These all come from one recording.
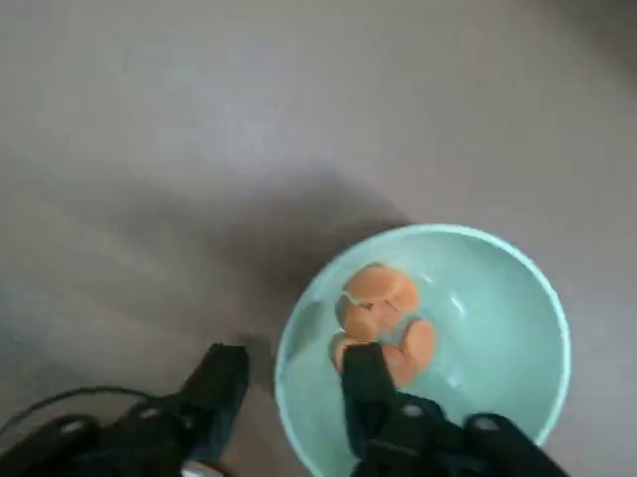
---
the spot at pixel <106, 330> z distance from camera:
18.6 cm
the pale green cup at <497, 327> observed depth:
18.0 cm
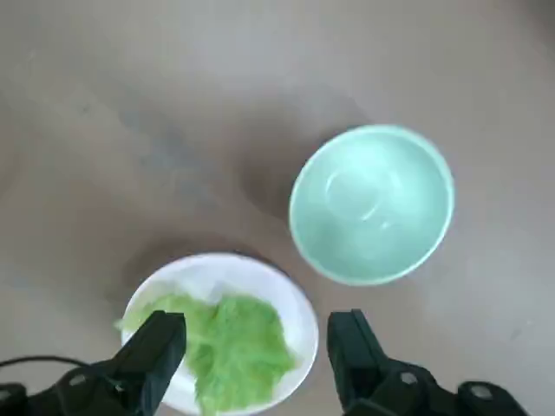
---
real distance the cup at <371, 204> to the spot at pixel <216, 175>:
13.4 cm
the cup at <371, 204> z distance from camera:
28.5 cm
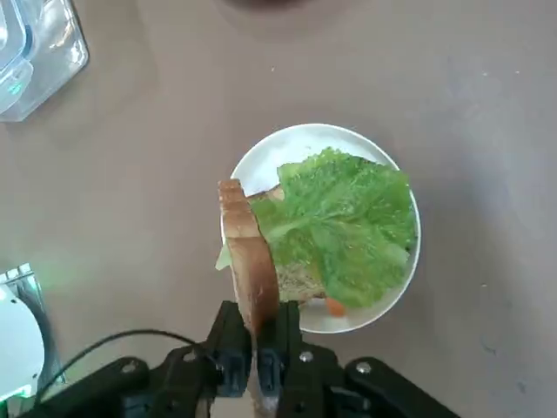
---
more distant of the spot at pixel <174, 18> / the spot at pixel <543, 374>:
the spot at pixel <174, 18>
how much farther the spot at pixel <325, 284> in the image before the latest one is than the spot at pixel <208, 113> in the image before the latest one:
4.9 cm
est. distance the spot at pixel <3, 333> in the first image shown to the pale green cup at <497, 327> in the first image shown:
23.4 cm
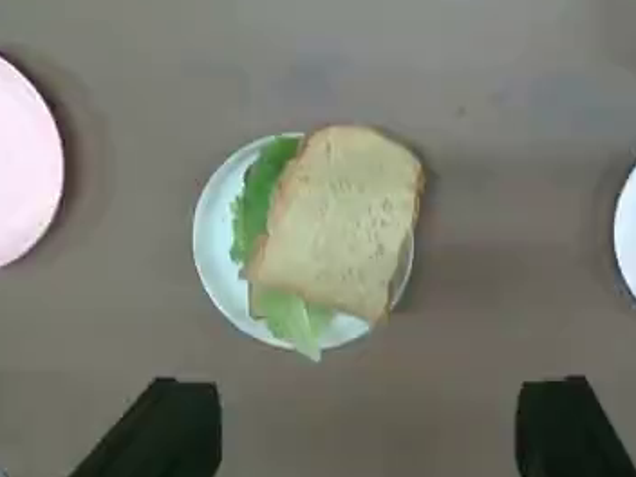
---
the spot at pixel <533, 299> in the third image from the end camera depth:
32.8 cm
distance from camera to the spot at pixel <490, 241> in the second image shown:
30.8 cm
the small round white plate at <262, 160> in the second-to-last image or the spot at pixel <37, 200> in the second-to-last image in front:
the small round white plate at <262, 160> in the second-to-last image
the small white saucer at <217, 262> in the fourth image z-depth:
61.8 cm
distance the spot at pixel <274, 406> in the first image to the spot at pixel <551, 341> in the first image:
13.5 cm
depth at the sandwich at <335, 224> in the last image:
53.1 cm
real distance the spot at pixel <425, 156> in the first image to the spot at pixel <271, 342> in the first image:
12.1 cm
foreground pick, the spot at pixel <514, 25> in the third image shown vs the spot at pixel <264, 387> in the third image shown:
the spot at pixel <264, 387> in the third image shown
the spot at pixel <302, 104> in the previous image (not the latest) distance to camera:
30.8 cm
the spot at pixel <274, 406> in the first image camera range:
20.0 cm
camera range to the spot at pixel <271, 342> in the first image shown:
19.5 cm
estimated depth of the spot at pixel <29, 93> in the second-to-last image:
45.4 cm
